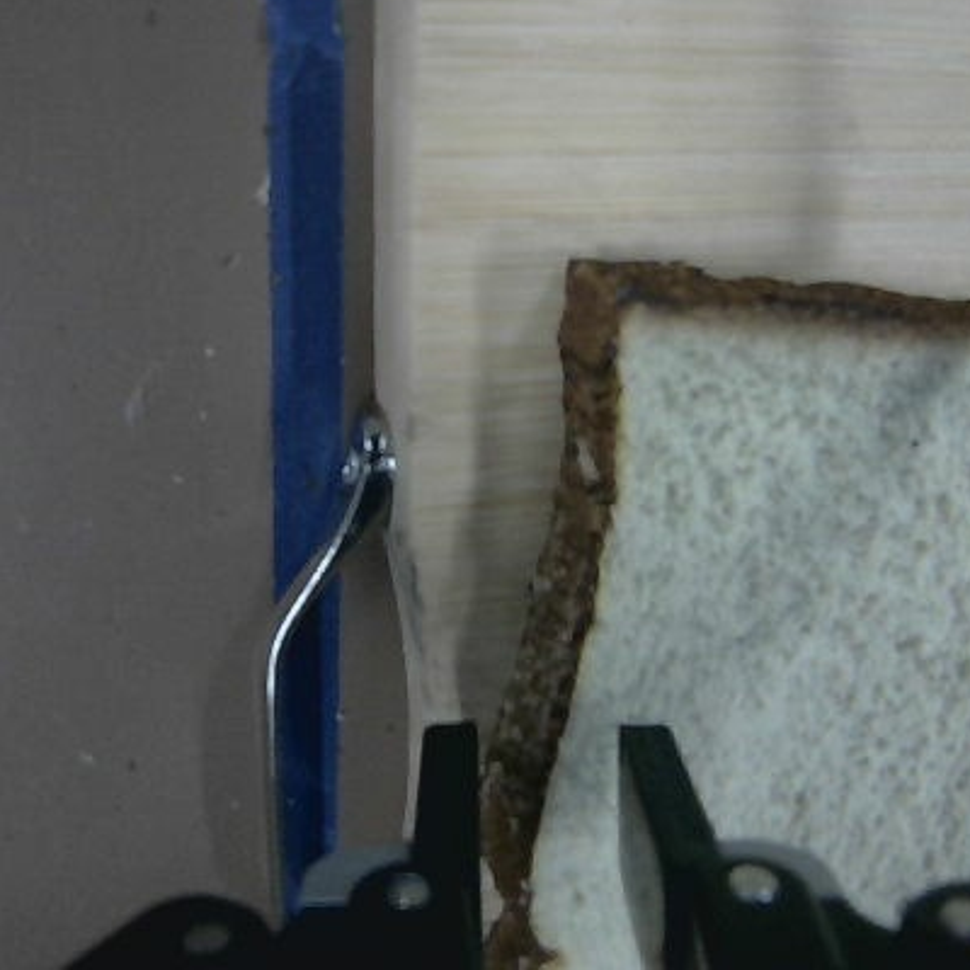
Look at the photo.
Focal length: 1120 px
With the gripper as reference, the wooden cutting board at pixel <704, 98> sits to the right.
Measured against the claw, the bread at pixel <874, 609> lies right.
